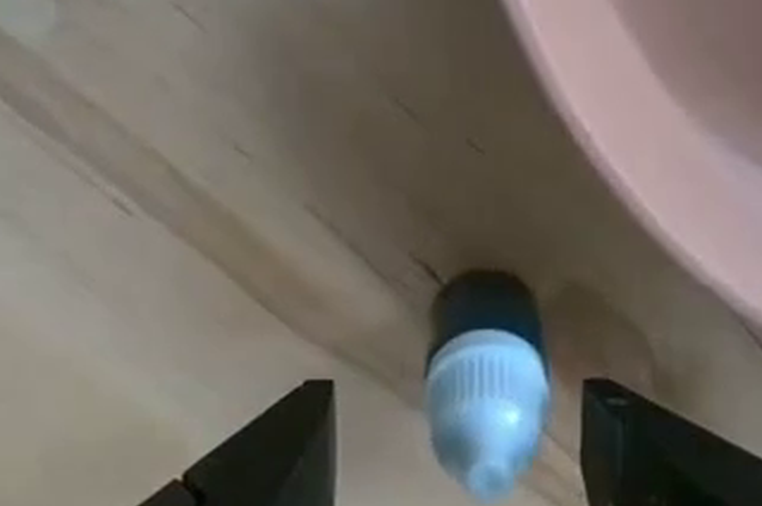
**Question:** The tiny white-capped bottle: how wide (millimeters)? Leave out the unit.
**Answer:** 16

**Question:** depth of the tiny white-capped bottle
(in millimeters) Leave out the unit.
**Answer:** 103

